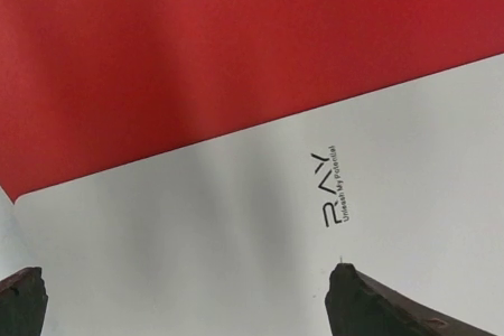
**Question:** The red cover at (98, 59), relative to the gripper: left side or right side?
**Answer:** left

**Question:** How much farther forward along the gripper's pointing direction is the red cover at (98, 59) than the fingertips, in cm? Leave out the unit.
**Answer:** 11.2

